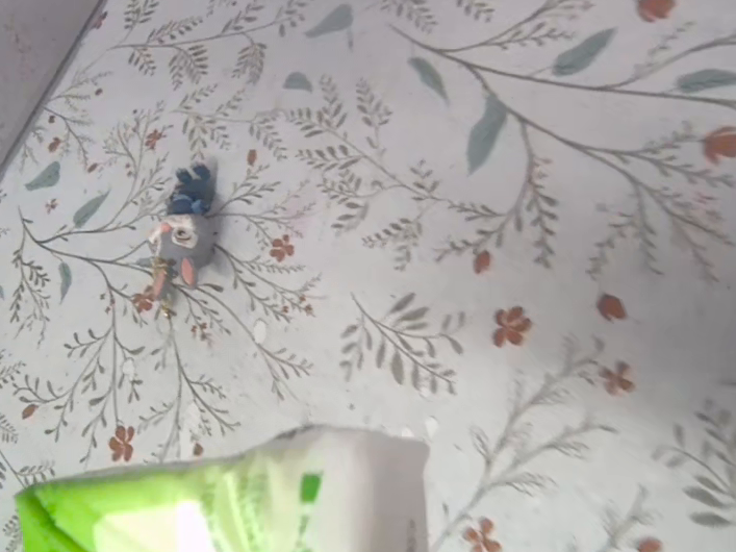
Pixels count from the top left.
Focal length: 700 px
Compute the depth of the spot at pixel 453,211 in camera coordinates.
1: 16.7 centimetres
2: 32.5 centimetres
2

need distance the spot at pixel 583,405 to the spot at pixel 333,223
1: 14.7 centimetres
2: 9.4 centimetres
1

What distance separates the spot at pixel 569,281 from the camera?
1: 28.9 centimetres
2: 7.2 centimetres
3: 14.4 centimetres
1

